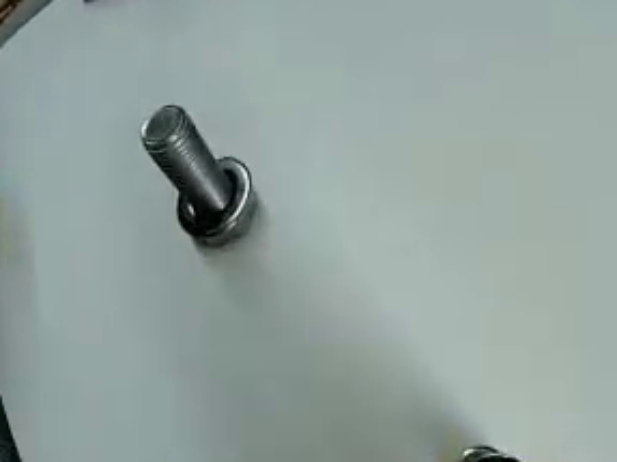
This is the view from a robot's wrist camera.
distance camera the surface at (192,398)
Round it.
0.18 meters

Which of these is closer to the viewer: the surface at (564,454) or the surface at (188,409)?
The surface at (564,454)

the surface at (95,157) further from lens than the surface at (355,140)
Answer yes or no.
Yes

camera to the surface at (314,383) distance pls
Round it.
0.17 meters

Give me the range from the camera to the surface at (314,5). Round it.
0.27 meters

